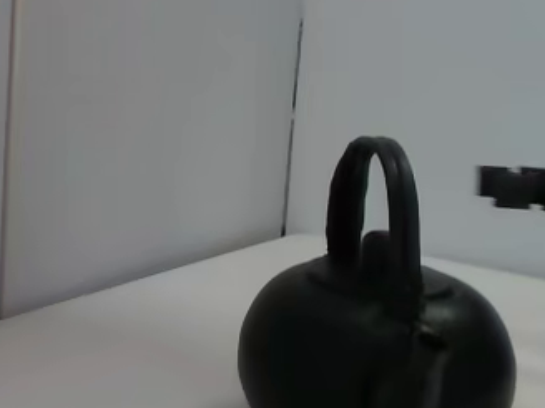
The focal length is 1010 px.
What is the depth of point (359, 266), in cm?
48.6
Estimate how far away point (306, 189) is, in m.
1.015
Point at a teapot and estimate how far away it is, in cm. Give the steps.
Pixel: (376, 372)
Edges: (246, 398), (453, 278)
Apparent size = √((453 - 246)² + (398 - 278)²) = 239 px
Physical size ≈ 11.6 cm
Distance from the camera = focal length · physical size / apparent size = 1010 · 11.6 / 239 = 49.0 cm
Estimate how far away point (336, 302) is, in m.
0.472
